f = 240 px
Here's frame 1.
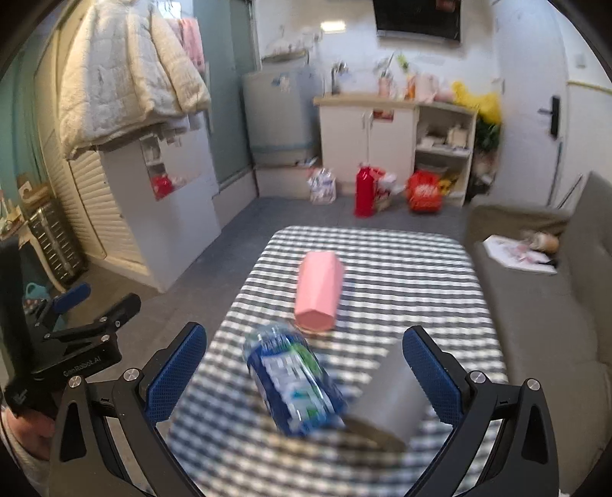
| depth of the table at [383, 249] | 16.6 in. |
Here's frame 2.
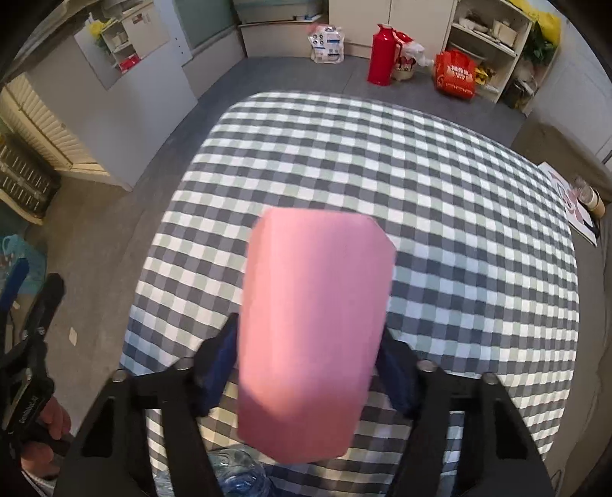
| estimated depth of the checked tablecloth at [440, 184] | 5.8 in. |
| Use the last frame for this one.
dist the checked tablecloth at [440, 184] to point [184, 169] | 37.4 in. |
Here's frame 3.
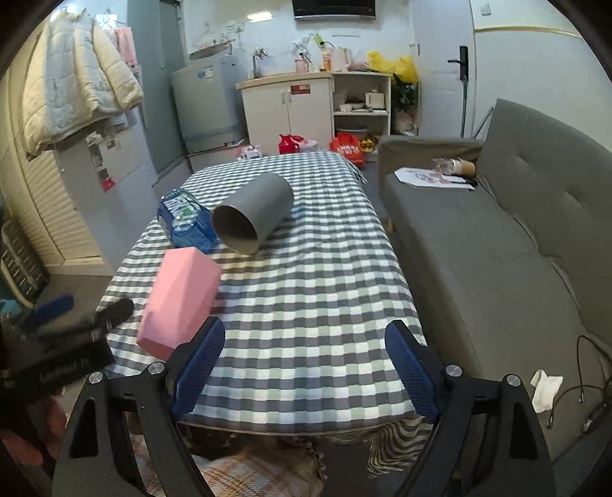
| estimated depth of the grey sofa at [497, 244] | 21.4 in. |
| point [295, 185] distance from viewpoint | 16.5 in. |
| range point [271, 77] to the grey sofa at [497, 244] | 71.6 in. |
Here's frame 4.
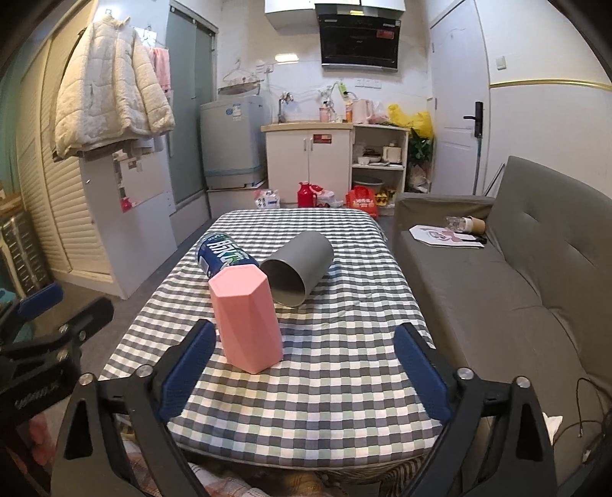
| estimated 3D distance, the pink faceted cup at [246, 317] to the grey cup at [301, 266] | 4.2 in. |
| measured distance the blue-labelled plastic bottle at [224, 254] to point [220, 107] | 72.6 in. |
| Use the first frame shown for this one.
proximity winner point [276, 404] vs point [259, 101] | Point [276, 404]. |
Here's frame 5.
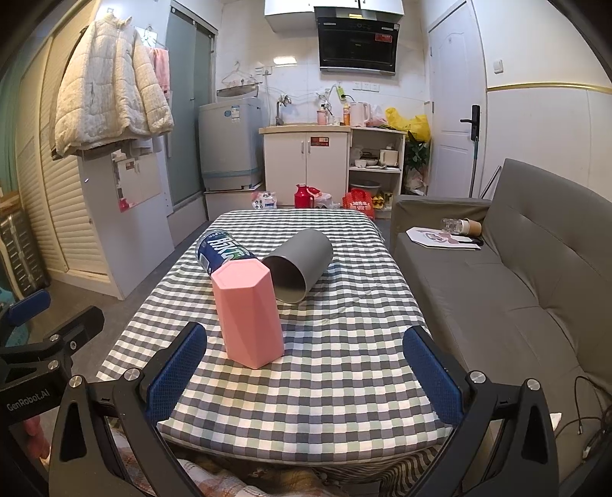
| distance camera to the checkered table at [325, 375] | 8.2 in. |
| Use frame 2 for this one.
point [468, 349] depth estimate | 4.4 in. |
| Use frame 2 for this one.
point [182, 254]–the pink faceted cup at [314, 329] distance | 4.5 in. |
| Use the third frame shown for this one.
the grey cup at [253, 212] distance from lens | 9.7 in. |
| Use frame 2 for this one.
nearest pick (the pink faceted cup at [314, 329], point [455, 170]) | The pink faceted cup at [314, 329]. |
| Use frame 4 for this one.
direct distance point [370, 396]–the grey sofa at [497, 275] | 32.0 in. |
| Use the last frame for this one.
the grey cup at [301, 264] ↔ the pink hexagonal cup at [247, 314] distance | 4.1 in. |
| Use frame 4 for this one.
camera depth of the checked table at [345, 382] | 8.0 in. |
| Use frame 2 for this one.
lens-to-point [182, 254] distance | 5.6 in. |
